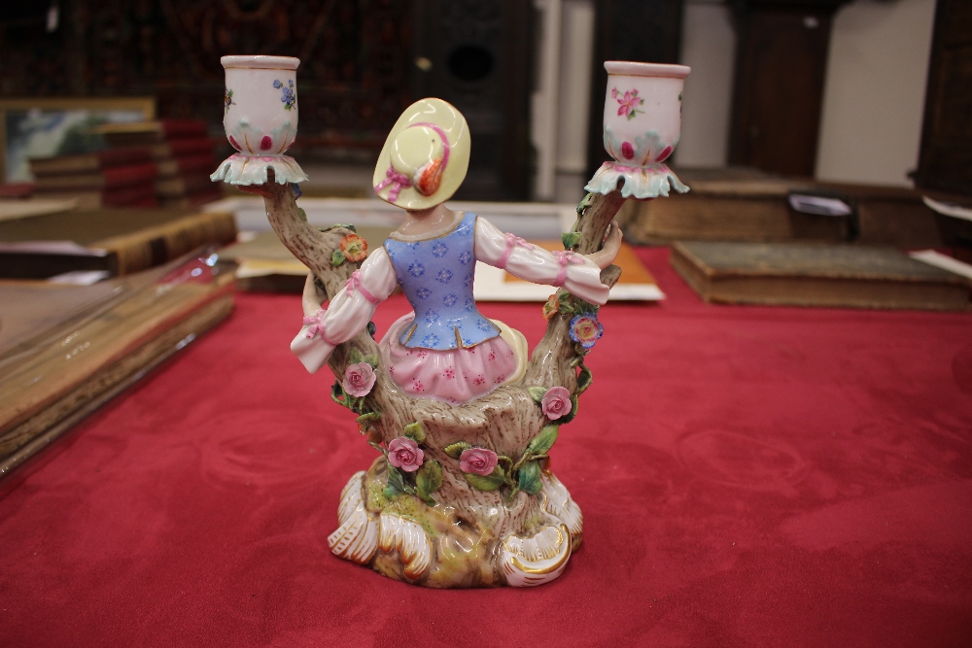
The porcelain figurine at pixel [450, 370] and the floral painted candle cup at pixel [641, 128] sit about 12.6 centimeters from each other.
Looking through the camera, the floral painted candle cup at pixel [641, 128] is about 44.2 centimeters away.
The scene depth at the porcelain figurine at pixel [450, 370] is 47.6 centimeters.
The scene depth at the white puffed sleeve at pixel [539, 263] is 46.0 centimeters.
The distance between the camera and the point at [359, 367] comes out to 47.6 centimeters.
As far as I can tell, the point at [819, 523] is 51.5 centimeters from the camera.
